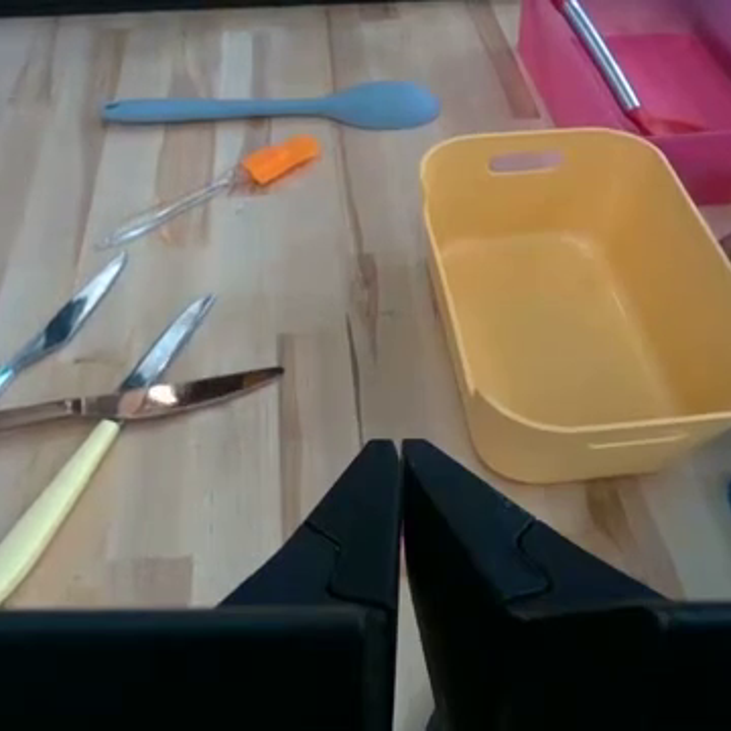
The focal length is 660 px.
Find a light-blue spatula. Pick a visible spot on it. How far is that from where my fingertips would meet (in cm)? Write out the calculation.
Where the fingertips would meet: at (408, 472), depth ≈ 10.9 cm
Light-blue spatula: at (382, 104), depth ≈ 53.6 cm
Forward = object depth - fingertip depth = 53.6 - 10.9 = 42.7 cm
Right of the fingertips ≈ 2.1 cm
Down from the fingertips ≈ -22.6 cm
Straight-line distance = √(forward² + right² + down²) = √(42.7² + 2.1² + (-22.6)²) = 48.4 cm
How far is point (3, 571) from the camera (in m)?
0.30
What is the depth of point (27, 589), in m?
0.31
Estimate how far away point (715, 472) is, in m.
0.35
